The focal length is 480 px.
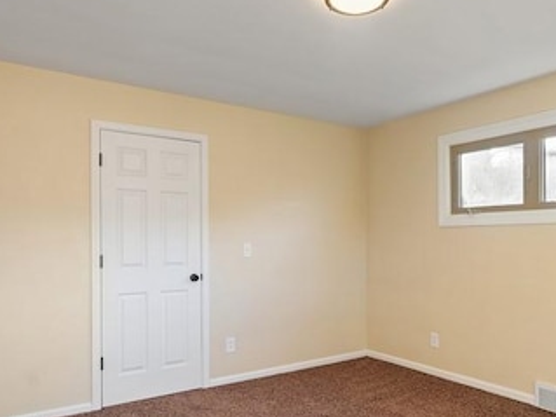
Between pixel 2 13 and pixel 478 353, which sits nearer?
pixel 2 13

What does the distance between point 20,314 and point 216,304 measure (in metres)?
1.42

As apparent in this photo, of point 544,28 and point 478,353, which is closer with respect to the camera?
point 544,28

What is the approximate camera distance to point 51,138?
3.45 metres

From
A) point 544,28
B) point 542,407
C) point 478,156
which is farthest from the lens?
point 478,156

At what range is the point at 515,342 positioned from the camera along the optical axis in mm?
3423

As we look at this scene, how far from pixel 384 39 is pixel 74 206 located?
2.37m

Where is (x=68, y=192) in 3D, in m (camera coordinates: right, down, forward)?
(-1.45, -0.10, 3.48)

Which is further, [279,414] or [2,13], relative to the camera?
[279,414]

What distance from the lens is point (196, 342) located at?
3913 mm

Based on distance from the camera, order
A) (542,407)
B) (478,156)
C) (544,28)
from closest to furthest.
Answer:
1. (544,28)
2. (542,407)
3. (478,156)

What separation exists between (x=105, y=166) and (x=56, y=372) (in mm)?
1483

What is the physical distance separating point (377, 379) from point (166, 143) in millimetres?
2637

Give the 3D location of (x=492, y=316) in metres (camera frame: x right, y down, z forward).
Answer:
(1.70, 0.86, 3.61)

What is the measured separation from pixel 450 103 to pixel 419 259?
1392mm

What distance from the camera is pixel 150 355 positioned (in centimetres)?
371

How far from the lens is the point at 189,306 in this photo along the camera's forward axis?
3915mm

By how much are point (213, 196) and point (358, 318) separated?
6.55 ft

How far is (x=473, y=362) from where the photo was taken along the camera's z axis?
3.73 meters

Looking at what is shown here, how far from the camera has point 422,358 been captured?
4194mm

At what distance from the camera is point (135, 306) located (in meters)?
3.68

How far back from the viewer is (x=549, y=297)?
3.22 m

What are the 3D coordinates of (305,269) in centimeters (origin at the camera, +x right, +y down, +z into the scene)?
(28, 60, 456)
